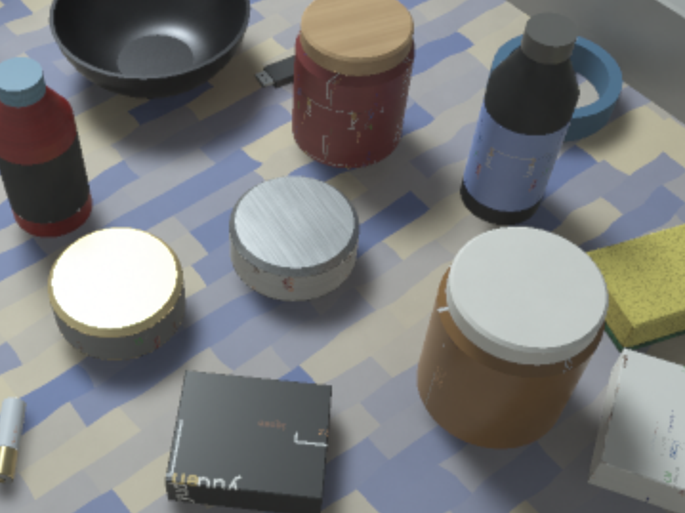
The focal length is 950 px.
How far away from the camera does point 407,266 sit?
64.7cm

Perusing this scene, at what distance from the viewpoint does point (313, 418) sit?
541 millimetres

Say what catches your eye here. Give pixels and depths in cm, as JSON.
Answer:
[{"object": "jar", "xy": [352, 77], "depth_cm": 63.0}, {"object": "can", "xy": [117, 294], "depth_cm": 57.3}]

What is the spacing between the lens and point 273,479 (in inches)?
20.28

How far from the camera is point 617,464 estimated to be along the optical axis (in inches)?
21.17

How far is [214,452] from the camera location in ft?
1.713

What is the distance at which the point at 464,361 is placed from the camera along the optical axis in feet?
1.668
